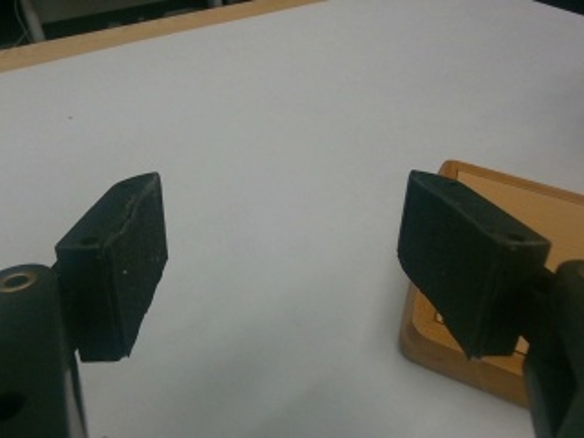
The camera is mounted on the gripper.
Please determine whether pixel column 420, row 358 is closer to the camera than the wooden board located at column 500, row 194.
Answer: Yes
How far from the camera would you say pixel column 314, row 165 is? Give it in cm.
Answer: Approximately 25.5 cm
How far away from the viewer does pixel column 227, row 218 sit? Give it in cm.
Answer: Approximately 21.4 cm
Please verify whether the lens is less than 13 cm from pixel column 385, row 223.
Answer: No
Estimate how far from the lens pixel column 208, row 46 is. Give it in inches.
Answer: Approximately 14.6 in
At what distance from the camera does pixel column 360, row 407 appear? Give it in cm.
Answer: Approximately 15.2 cm
